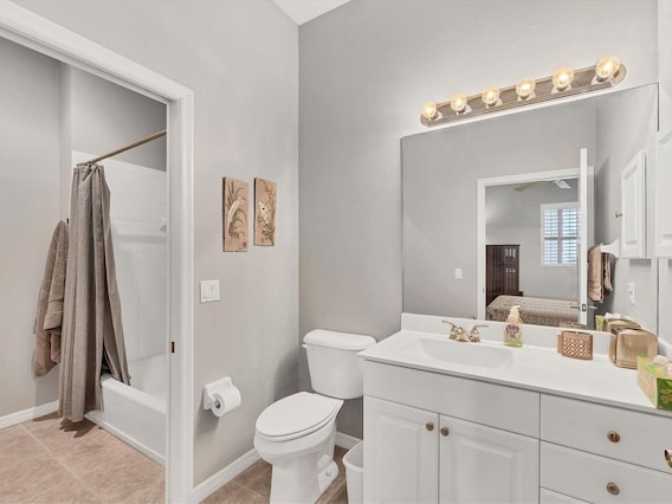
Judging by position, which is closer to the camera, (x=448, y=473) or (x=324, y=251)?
(x=448, y=473)

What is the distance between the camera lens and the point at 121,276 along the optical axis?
2886 millimetres

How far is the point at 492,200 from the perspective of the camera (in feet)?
5.63

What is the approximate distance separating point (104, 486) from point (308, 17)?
3.15 m

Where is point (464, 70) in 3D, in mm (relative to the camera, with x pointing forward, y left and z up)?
(1799, -709, 998)

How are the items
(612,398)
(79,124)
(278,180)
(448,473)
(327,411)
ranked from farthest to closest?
(79,124) > (278,180) > (327,411) > (448,473) > (612,398)

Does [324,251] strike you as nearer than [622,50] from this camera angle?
No

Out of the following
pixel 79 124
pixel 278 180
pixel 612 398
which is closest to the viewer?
pixel 612 398

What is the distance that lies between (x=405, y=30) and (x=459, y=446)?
2.21m

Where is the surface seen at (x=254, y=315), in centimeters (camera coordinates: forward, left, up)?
(209, 50, -39)

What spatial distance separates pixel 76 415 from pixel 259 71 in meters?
2.63

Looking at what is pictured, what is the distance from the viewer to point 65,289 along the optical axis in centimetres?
252

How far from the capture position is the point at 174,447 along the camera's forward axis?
1692 millimetres

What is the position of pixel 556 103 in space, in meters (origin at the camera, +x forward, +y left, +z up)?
(1.55, -1.06, 0.71)

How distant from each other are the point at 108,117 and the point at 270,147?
1.64 metres

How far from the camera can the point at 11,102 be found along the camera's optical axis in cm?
252

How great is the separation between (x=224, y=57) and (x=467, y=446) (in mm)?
2256

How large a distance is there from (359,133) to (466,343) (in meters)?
1.43

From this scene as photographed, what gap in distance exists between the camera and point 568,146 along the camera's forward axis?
153 centimetres

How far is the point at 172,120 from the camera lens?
5.58 ft

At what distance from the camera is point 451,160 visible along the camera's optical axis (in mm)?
1843

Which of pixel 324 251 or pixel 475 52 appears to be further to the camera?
pixel 324 251

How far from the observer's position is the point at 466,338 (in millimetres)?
1696
